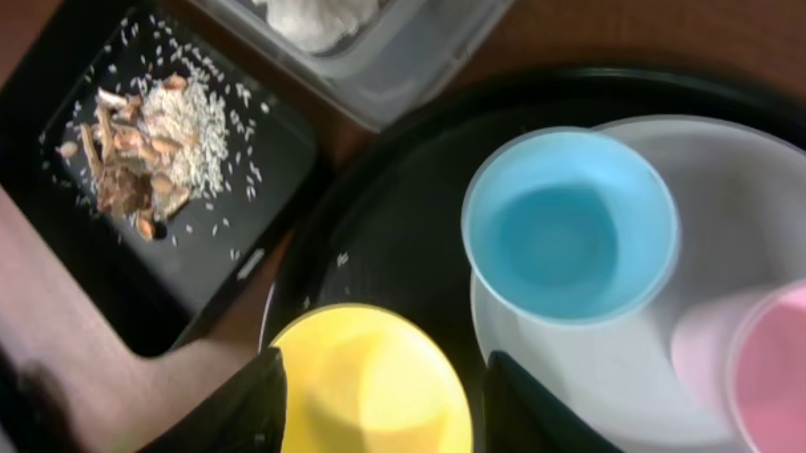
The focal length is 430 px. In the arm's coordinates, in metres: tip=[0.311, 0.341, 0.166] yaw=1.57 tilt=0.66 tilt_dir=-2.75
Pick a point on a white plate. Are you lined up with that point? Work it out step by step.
White plate: at (733, 173)
Going straight down, the gripper lands at: (460, 319)
Gap right in the image ≈ 0.145 m
Gap up in the image ≈ 0.079 m
Image right, in the arm's axes = (cos(yaw), sin(yaw)) = (cos(1.57), sin(1.57)) = (0.001, 1.000)
Image up, in the arm's axes = (-sin(yaw), cos(yaw)) = (-1.000, 0.001)
Move = gap right × image right + gap up × image up = 0.145 × (0.001, 1.000) + 0.079 × (-1.000, 0.001) = (-0.079, 0.145) m
New position = tip + move = (0.311, 0.341) + (-0.079, 0.145) = (0.232, 0.486) m
Distance to move = √((-0.079)² + 0.145²) = 0.165 m
Lined up (within 0.02 m)? 0.165 ≥ 0.02, so no
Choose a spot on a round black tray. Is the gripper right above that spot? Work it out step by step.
Round black tray: at (375, 254)
Going straight down, the gripper lands at: (460, 319)
Gap right in the image ≈ -0.053 m
Gap up in the image ≈ 0.040 m
Image right, in the arm's axes = (cos(yaw), sin(yaw)) = (cos(1.57), sin(1.57)) = (0.001, 1.000)
Image up, in the arm's axes = (-sin(yaw), cos(yaw)) = (-1.000, 0.001)
Move = gap right × image right + gap up × image up = -0.053 × (0.001, 1.000) + 0.040 × (-1.000, 0.001) = (-0.040, -0.053) m
New position = tip + move = (0.311, 0.341) + (-0.040, -0.053) = (0.271, 0.288) m
Distance to move = √((-0.040)² + (-0.053)²) = 0.066 m
Lined up (within 0.02 m)? 0.066 ≥ 0.02, so no
